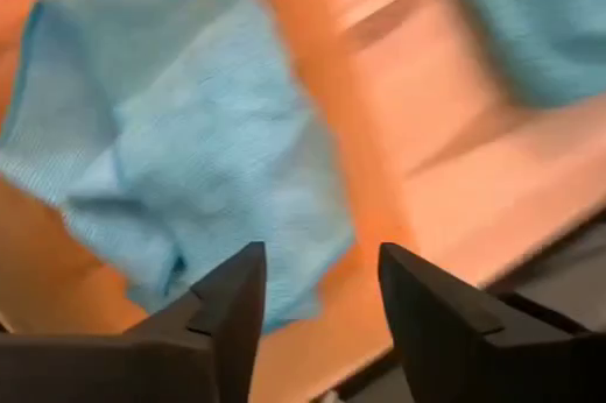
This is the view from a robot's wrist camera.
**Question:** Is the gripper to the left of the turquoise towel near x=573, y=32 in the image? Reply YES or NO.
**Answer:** YES

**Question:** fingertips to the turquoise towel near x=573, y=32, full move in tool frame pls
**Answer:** right: 6.7in, then up: 2.9in, then forward: 6.5in

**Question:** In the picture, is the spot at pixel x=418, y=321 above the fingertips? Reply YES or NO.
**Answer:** NO

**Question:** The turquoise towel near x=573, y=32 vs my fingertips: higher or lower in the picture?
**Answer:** higher

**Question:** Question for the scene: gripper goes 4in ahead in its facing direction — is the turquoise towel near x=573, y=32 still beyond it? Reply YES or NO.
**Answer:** YES

